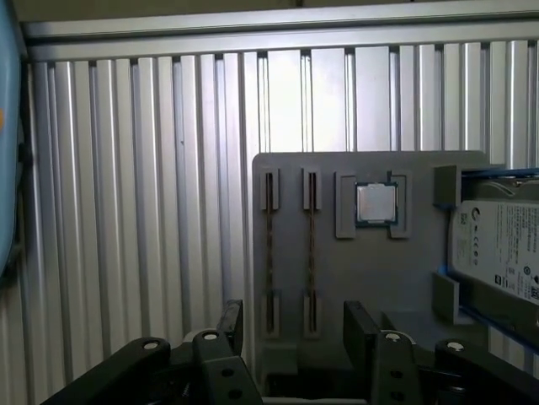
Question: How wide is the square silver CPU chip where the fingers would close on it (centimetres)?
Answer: Approximately 3.4 cm.

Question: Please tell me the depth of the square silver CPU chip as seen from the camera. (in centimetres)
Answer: Approximately 28.2 cm.

